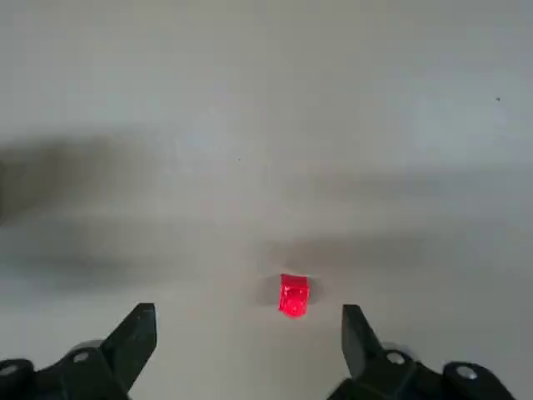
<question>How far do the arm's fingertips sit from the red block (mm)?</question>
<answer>213 mm</answer>
